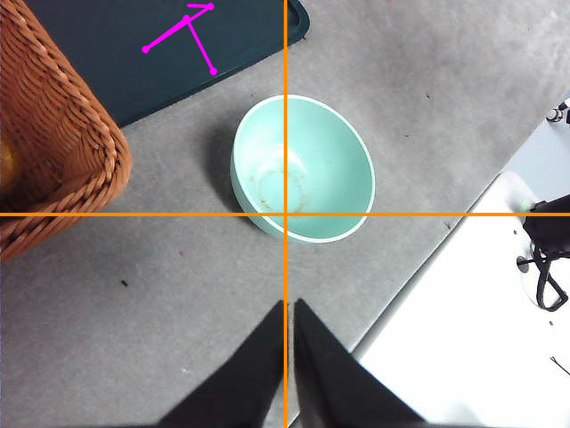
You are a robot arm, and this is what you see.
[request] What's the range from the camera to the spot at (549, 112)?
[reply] The camera is 23.5 in from the spot at (549, 112).
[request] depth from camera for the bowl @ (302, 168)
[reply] Approximately 14.5 in.
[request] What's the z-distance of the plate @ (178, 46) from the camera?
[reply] Around 13.8 in.
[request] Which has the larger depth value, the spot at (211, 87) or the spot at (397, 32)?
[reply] Farther: the spot at (397, 32)
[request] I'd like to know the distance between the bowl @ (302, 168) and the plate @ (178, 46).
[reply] ~5.9 in
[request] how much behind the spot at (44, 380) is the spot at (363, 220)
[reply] Roughly 3.0 in.
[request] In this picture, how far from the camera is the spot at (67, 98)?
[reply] It's about 9.5 in away.
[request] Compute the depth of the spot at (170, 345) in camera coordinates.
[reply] Around 10.9 in.
